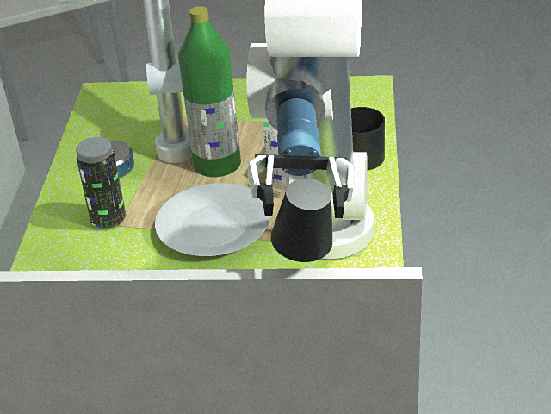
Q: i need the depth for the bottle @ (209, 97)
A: approximately 177 centimeters
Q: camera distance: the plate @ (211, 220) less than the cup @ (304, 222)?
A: no
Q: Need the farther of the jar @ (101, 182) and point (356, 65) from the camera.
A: point (356, 65)
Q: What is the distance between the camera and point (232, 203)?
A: approximately 180 centimeters
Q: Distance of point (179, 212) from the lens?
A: approximately 178 centimeters
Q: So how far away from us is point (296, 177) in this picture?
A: approximately 162 centimeters
